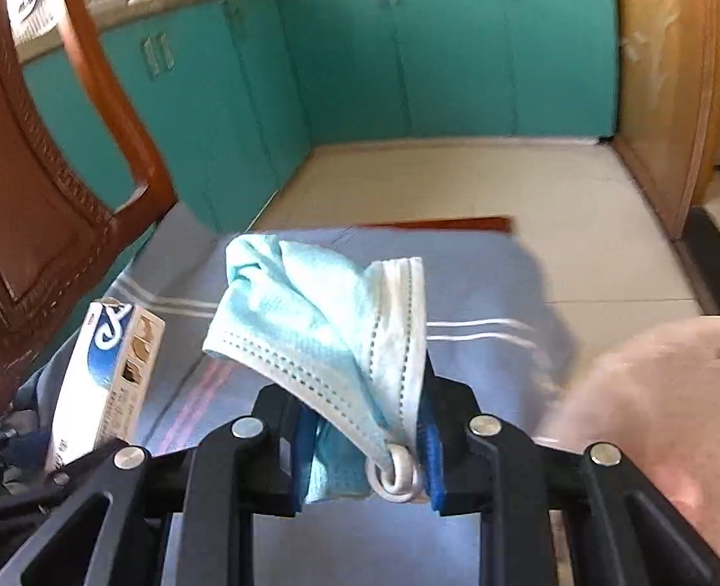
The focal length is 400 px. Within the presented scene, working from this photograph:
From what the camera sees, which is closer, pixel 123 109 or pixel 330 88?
pixel 123 109

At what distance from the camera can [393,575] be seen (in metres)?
0.178

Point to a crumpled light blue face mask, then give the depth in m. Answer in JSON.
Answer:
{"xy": [328, 322], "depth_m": 0.100}

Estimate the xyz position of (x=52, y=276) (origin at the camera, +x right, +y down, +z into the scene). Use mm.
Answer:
(-301, -7, 307)

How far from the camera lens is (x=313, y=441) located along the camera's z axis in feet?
0.294

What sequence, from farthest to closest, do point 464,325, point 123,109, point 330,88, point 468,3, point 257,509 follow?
1. point 330,88
2. point 468,3
3. point 123,109
4. point 464,325
5. point 257,509

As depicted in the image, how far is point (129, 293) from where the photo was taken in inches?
15.99

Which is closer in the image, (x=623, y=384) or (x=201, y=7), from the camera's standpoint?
(x=623, y=384)

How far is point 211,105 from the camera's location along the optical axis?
0.988 metres

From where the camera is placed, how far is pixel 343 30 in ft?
4.166

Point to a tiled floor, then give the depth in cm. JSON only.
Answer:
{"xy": [471, 185], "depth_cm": 128.7}

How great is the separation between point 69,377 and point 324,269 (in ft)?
0.483

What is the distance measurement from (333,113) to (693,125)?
1.331 meters

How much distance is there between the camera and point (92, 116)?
2.003 feet

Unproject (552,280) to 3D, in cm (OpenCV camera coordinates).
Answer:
(48.3, -2.3, 92.4)

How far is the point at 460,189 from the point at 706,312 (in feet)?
2.859

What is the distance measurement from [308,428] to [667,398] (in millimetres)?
257

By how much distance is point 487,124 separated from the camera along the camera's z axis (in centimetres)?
141.7

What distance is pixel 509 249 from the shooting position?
0.348 m
